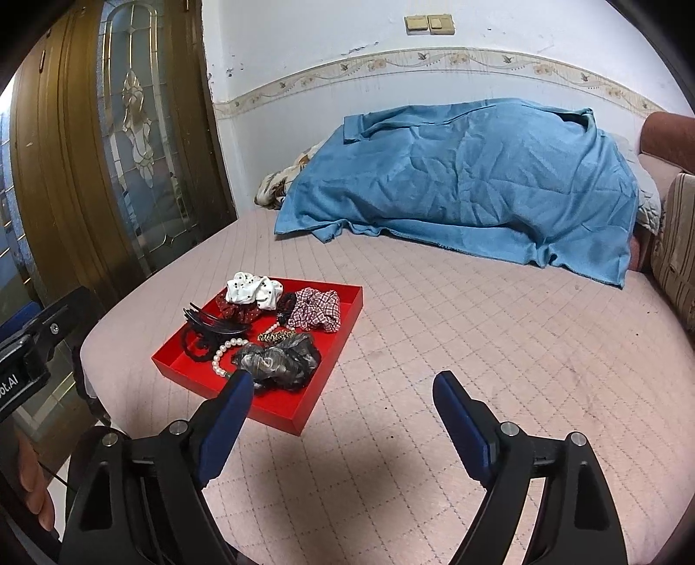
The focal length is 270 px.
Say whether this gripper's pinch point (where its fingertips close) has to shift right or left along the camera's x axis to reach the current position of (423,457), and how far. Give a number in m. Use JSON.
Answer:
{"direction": "right", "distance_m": 0.073}

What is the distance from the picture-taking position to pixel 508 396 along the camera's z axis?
0.24m

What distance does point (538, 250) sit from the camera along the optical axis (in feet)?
1.57

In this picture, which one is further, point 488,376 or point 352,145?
point 352,145

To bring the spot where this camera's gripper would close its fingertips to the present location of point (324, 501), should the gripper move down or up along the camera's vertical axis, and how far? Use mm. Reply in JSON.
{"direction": "down", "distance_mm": 138}

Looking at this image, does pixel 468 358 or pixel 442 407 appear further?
pixel 468 358

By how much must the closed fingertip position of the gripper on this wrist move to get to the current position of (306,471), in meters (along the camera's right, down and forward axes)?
(-0.035, 0.122, 0.078)

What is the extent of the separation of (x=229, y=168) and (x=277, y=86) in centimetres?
48.5

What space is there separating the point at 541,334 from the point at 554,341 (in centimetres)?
2.4

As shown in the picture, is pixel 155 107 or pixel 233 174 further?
pixel 233 174

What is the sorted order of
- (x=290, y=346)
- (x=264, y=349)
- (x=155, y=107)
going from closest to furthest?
(x=264, y=349), (x=290, y=346), (x=155, y=107)

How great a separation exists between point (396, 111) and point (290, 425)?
0.94 meters

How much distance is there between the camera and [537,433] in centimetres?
19.6

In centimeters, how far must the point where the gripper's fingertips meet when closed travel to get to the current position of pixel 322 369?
15.7

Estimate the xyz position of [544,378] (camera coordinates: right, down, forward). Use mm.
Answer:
(249, 97, 249)

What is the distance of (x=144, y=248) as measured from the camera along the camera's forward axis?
87.3 cm

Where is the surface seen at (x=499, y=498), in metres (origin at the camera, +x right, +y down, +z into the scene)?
(0.038, 0.048, 0.043)

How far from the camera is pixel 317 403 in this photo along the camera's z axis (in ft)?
0.90

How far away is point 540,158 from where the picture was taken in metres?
0.40

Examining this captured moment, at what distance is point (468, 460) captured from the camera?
0.07 metres

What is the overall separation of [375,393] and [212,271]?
19.51 inches

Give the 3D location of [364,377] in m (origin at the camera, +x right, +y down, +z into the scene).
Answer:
(0.025, 0.091, 0.300)

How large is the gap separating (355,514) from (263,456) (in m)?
0.11

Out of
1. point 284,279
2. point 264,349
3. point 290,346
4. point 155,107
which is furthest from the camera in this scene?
point 155,107

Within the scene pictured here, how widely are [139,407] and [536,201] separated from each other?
814 millimetres

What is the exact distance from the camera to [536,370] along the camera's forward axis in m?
0.26

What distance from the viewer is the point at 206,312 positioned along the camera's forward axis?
0.36m
